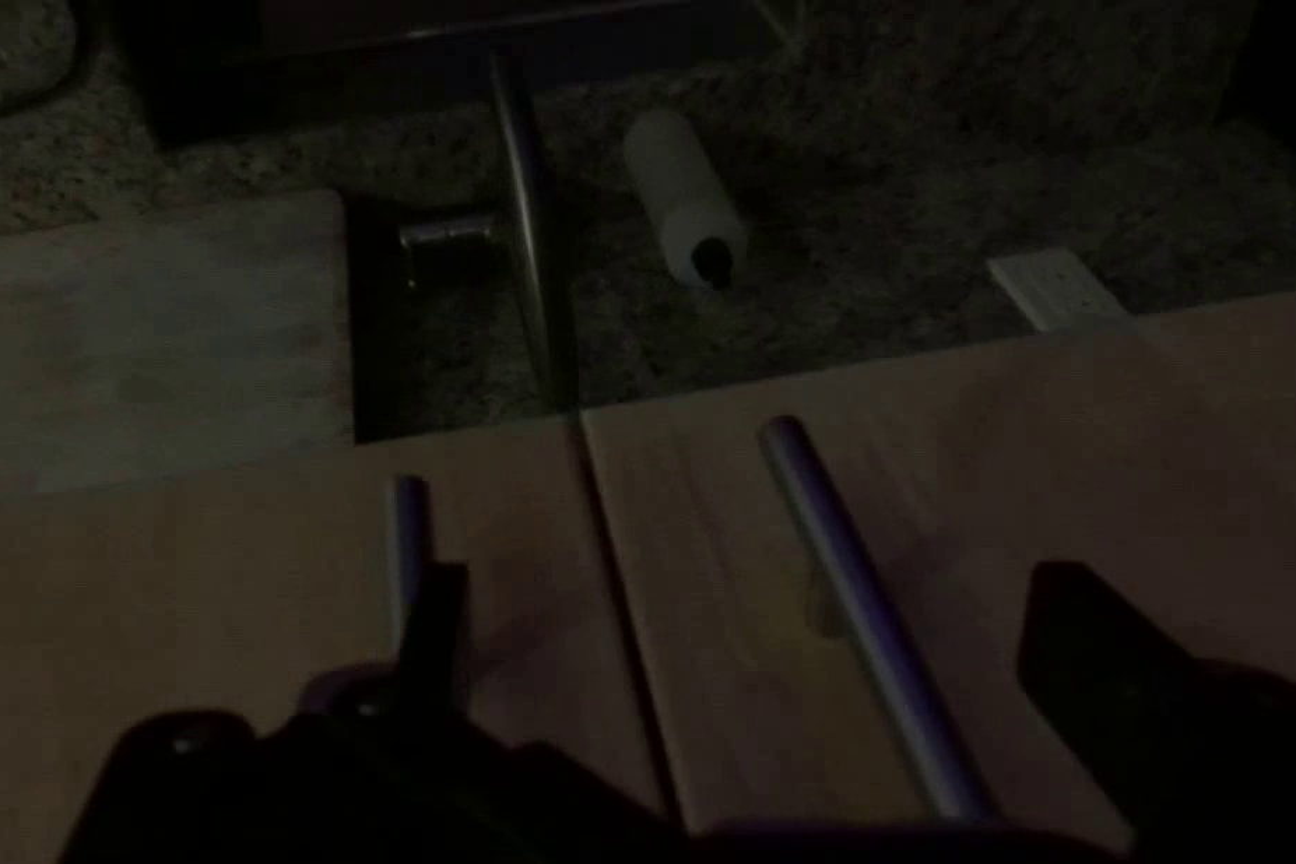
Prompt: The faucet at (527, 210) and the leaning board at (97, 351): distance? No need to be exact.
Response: About 38 cm

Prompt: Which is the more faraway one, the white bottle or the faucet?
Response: The white bottle

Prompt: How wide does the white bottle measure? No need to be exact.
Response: About 6 cm

